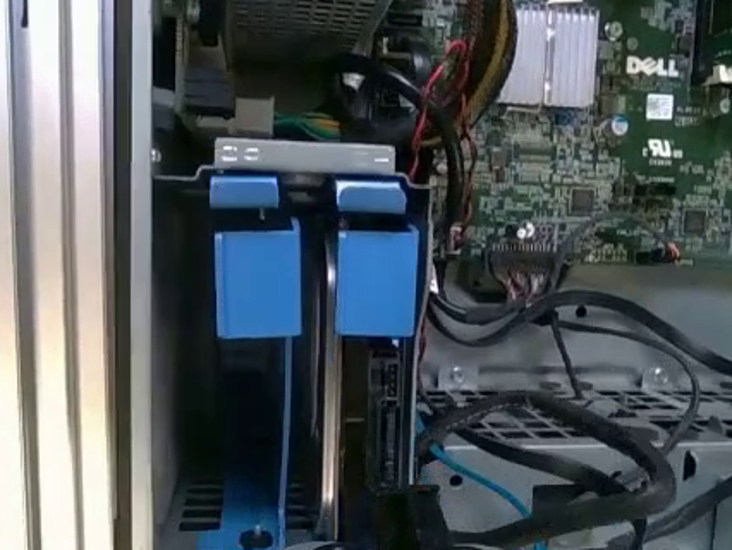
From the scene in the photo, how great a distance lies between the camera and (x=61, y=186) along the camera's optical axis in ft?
1.001

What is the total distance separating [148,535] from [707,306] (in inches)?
11.81

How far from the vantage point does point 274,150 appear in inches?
6.46

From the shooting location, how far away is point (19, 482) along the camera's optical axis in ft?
0.998

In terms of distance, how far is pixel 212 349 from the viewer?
302mm

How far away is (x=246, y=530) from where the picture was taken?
205mm

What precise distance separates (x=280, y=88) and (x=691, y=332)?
235 mm

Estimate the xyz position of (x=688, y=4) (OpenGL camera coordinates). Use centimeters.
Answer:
(14.8, 12.4, -32.4)

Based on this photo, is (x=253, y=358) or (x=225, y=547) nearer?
(x=225, y=547)

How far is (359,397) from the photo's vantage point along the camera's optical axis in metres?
0.178

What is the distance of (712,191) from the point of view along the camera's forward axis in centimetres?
33.5

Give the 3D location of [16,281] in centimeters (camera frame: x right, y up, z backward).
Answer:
(-15.9, -0.3, -30.1)

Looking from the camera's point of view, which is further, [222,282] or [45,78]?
[45,78]

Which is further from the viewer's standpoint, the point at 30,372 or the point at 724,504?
the point at 30,372

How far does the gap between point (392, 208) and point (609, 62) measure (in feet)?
0.664

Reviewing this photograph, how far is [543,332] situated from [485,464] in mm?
111

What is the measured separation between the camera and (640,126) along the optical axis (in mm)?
326
